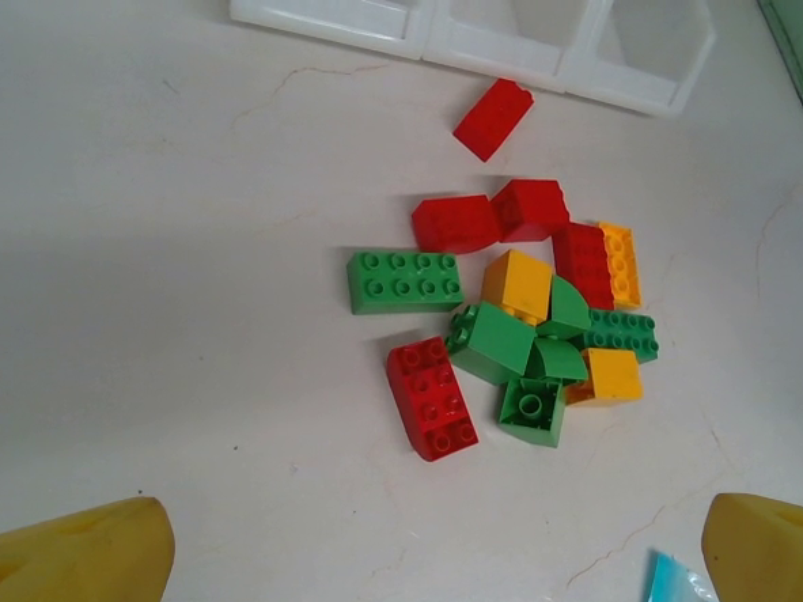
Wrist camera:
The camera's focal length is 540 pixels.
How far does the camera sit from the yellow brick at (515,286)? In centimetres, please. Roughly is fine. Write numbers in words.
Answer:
thirty-two centimetres
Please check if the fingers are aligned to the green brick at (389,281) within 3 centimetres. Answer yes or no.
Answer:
no
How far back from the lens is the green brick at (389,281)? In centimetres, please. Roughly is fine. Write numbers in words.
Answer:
thirty centimetres
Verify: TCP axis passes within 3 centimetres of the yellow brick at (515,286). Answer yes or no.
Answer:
no
